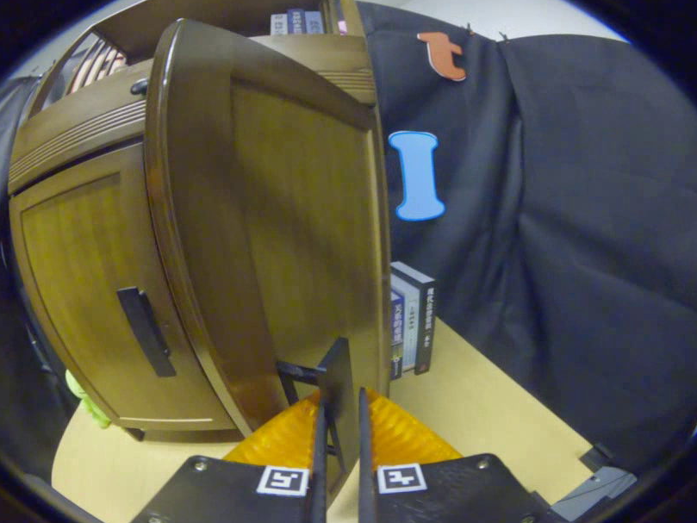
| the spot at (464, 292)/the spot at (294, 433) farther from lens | The spot at (464, 292). |
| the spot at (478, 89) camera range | 64 cm. |
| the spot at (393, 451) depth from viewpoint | 8 cm. |
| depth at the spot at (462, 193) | 71 cm. |
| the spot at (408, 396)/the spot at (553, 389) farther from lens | The spot at (553, 389). |
